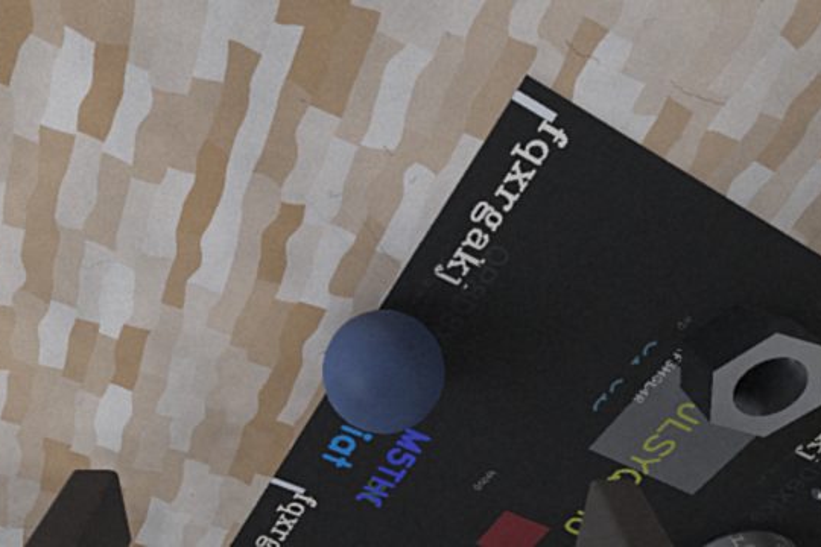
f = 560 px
Are the jaws nearer the point at (643, 91) or the ball seen at (383, 371)? Tell me briefly. The ball seen at (383, 371).
How should I move — left/right, up/down — so the gripper aims at the point at (61, 236)? I need it in centimeters. Answer in a sentence. Jog 9.7 cm left and 4.1 cm up.
What two moves in the plane at right angles to the fingers would put the TCP in line with the point at (5, 143)? I need it in centimeters. Answer in a sentence. Translate 10.6 cm left and 7.1 cm up.
What about the nut seen at (762, 386), within 36 cm of the jaw tips? Return a boolean. True
